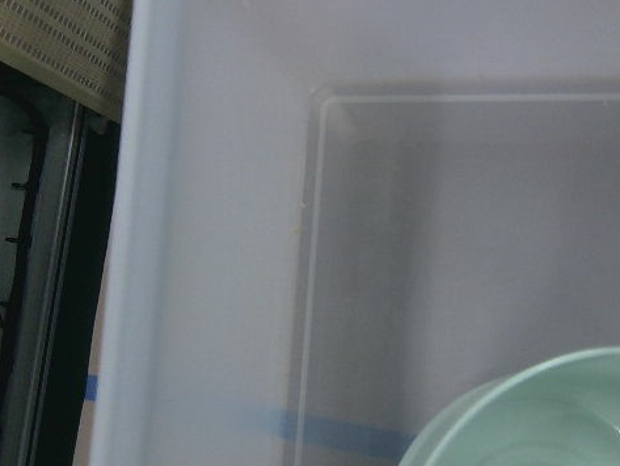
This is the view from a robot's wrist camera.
Camera-to-spot at pixel (353, 315) range?
8.6 inches
So how far away from us is the spot at pixel (612, 79) in this picture?
8.1 inches
If you stretched a string from the spot at pixel (387, 74) straight to the spot at pixel (412, 138), how long would it be?
1.0 inches
How far from the camera would you say the spot at pixel (441, 32) is?
7.9 inches
Compute the depth of the spot at pixel (387, 74) in camera coordinates.
8.8 inches
